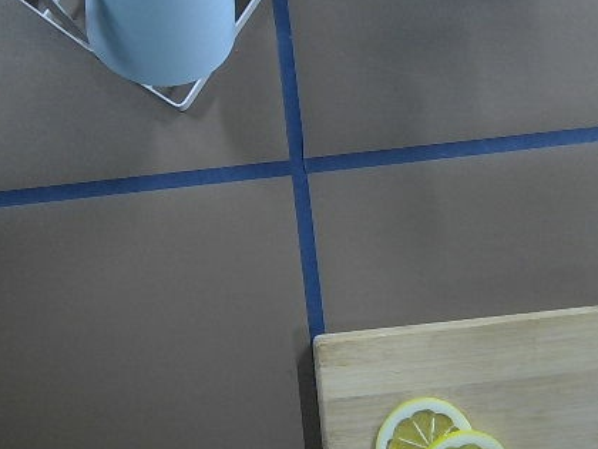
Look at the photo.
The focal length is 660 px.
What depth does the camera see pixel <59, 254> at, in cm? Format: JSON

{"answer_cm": 40.5}

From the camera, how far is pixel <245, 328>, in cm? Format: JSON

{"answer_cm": 40.7}

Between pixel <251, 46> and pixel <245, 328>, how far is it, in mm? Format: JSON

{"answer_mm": 176}

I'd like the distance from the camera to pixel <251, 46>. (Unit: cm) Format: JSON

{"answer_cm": 41.5}

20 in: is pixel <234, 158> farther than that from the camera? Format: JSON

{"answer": false}

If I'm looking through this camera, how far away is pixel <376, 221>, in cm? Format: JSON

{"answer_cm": 41.3}

